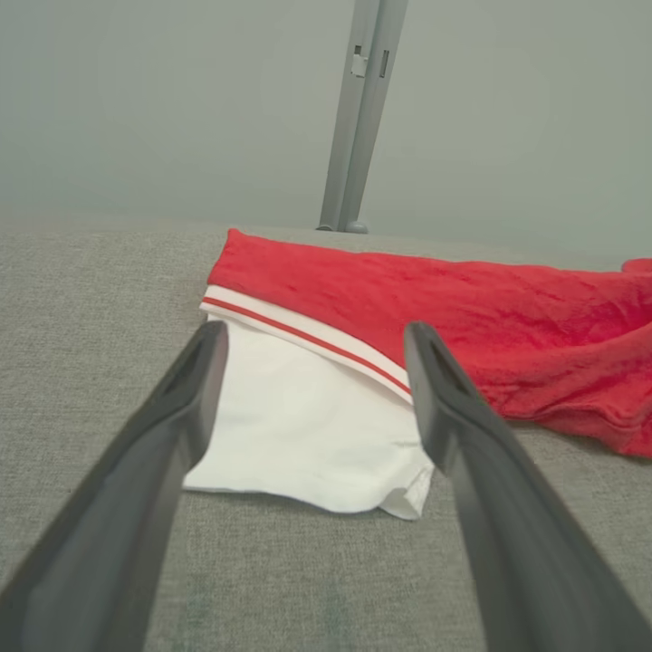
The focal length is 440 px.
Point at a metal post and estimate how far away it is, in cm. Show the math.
Pixel: (358, 110)
Endpoints: (338, 110), (381, 117)
Size in pixels = √((381 - 338)² + (117 - 110)²) = 44 px
Real size ≈ 6.7 cm
Distance from the camera = focal length · real size / size in pixels = 440 · 6.7 / 44 = 67.0 cm
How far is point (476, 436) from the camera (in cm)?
7.4
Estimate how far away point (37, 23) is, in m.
0.540
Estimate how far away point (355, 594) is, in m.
0.162
